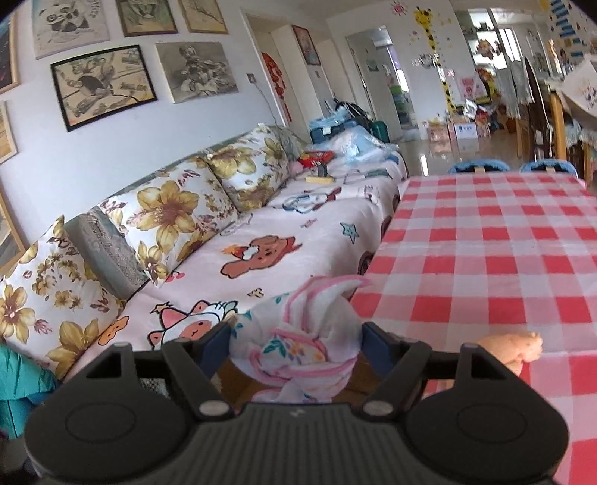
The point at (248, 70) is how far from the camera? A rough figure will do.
158 cm or so.
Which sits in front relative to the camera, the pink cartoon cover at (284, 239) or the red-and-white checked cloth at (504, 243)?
Pretty sure it's the red-and-white checked cloth.
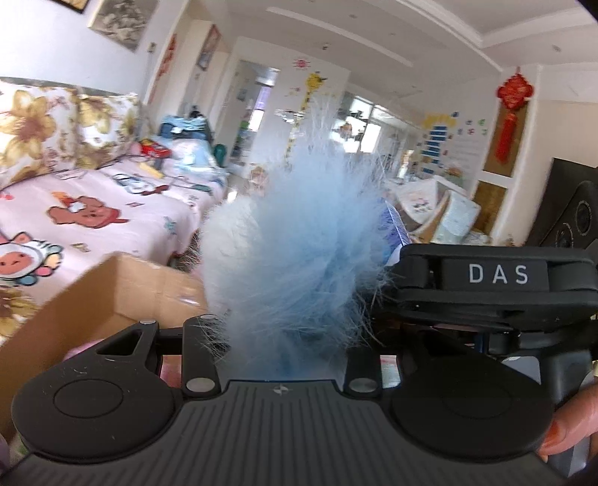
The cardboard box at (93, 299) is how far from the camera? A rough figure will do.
23 cm or so.
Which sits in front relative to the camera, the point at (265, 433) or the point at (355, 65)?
Pretty sure it's the point at (265, 433).
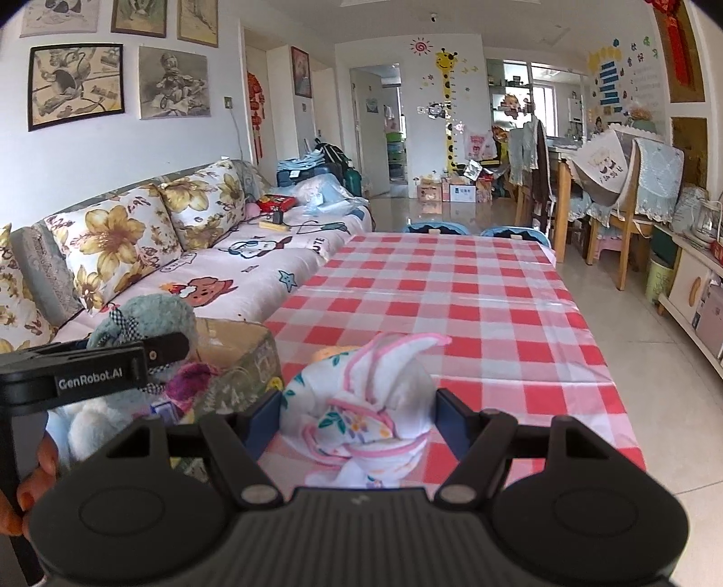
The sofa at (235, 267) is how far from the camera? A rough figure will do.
109 cm or so.
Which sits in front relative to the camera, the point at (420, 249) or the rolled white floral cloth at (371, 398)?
Pretty sure it's the rolled white floral cloth at (371, 398).
